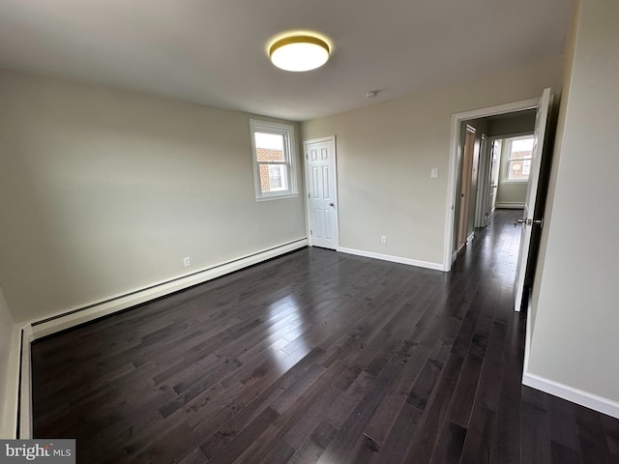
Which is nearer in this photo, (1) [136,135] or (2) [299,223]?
(1) [136,135]

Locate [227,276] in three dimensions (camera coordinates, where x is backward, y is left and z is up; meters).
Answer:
(-3.79, 1.24, -0.68)

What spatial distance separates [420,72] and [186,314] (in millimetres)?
3655

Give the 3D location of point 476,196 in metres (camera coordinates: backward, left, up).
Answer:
(-5.45, -3.64, 0.77)

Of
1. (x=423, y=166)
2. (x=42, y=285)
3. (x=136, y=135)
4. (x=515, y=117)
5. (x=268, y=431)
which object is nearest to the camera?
(x=268, y=431)

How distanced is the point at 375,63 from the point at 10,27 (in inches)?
106

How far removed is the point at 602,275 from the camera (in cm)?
136

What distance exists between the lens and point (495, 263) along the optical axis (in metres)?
3.83

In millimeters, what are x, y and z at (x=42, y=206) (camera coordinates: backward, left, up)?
(-2387, 2554, 245)

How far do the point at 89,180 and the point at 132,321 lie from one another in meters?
1.56

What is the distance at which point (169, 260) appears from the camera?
329 cm

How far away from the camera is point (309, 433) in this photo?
1409mm

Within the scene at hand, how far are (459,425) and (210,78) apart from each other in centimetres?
345

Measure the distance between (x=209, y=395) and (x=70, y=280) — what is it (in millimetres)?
2085

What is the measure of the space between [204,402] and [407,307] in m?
2.05

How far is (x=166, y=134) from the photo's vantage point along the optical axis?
3.12m

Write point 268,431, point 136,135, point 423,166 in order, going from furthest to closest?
point 423,166 → point 136,135 → point 268,431

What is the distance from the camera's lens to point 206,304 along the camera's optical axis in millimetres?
2955

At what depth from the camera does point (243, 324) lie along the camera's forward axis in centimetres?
253

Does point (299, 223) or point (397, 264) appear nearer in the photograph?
point (397, 264)

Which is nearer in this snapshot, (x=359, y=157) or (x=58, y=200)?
(x=58, y=200)

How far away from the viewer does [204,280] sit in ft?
11.8

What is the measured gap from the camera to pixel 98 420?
1.55 m
